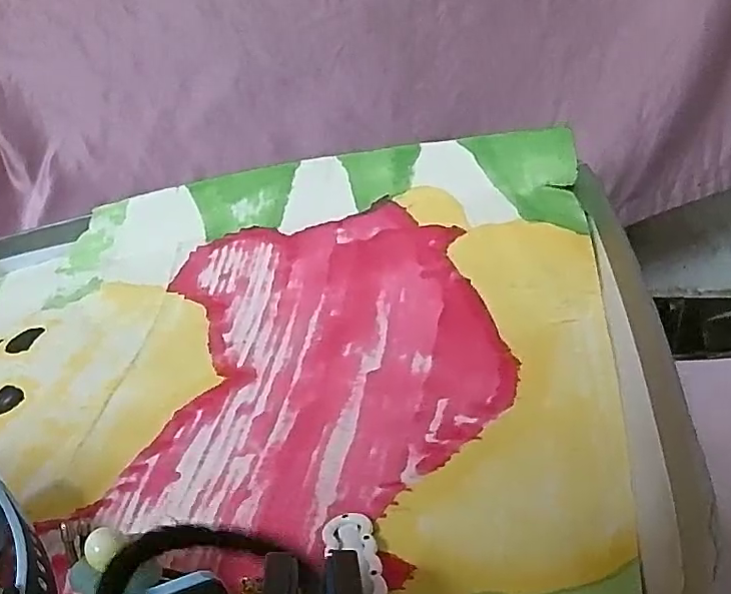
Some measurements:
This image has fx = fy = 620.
### What distance is the spot at <347, 209> from the camera at? (in centimeters) Roughly is fine. Just the number.
27

### Estimate depth: the tray near <649, 444>. (in centimeters) Roughly is fine. Just the number.
14

